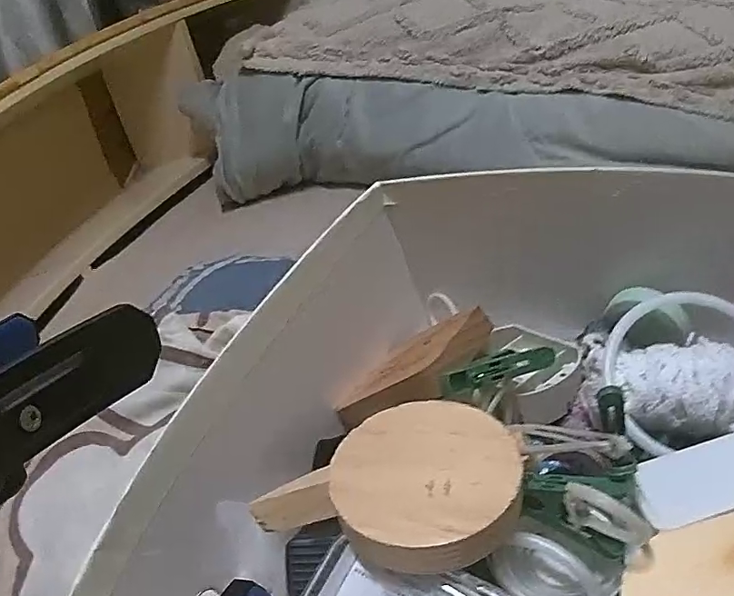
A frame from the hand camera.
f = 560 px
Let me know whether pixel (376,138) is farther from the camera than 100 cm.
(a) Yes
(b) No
(b)
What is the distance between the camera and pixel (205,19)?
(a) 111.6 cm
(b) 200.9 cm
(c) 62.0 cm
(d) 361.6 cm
(a)
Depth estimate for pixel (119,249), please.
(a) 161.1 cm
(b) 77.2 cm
(b)
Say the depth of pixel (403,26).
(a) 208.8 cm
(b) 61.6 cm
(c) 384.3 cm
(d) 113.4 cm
(b)
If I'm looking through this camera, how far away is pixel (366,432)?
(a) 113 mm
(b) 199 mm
(b)
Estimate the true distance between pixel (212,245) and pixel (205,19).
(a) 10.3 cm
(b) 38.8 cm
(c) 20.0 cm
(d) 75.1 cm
(d)
